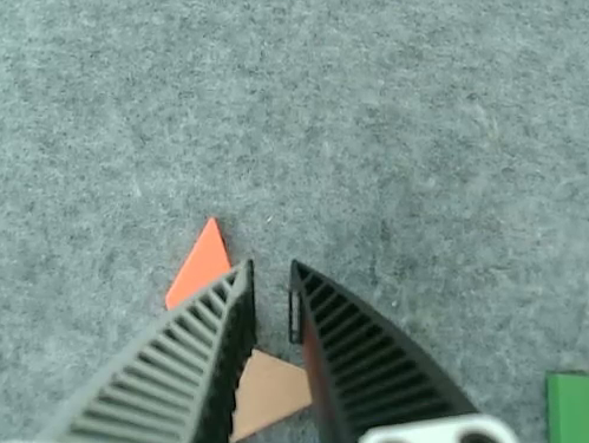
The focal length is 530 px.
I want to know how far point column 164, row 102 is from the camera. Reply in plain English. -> The camera is 0.224 metres from point column 164, row 102.
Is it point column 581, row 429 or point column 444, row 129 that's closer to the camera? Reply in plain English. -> The closer one is point column 581, row 429.
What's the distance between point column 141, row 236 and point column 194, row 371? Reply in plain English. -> Somewhere around 0.114 metres.
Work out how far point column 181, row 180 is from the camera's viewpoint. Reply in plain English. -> Approximately 0.212 metres.
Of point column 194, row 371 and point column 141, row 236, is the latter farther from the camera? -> Yes
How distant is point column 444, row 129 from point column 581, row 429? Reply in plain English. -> 0.127 metres
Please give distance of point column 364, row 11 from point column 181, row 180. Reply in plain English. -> About 0.122 metres, straight-line.
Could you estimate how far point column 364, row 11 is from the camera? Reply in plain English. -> Estimated at 0.252 metres.
